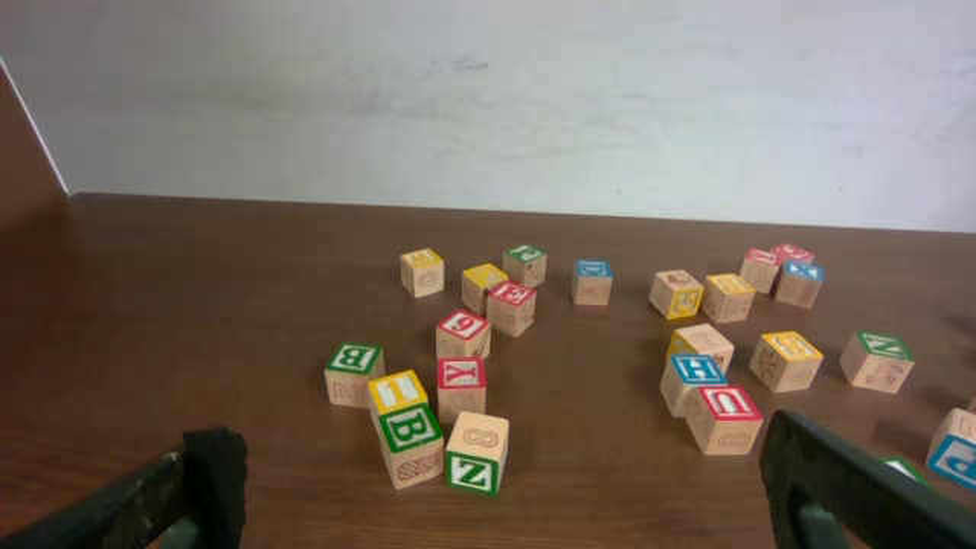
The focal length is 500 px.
[request] Looking at this photo, what's the depth of the red-lettered cube at column 723, row 418 (centimeters)?
[reply] I'd say 29.5 centimetres.
[request] I need to point straight at the green block at column 473, row 471. How much left/right, how much up/down (centimeters)?
[reply] The offset is 0.8 centimetres to the left and 14.3 centimetres down.
[request] State the lateral offset of the pale wooden block at column 876, row 357 with respect to the gripper tips. In centimeters, please.
[reply] It comes to 27.8 centimetres to the right.
[request] Do I correct left or right to get aligned with the red-lettered cube at column 723, row 418?
[reply] Going by the photo, right.
[request] Is the gripper going to be short of the pale wooden block at column 876, row 357 even after moving 12 centimetres in the direction it points? (Y/N)
[reply] Y
[request] How far must I push the gripper forward so the fingertips line up with the green block at column 473, row 471 (centimeters)?
[reply] Looks like 12.5 centimetres.
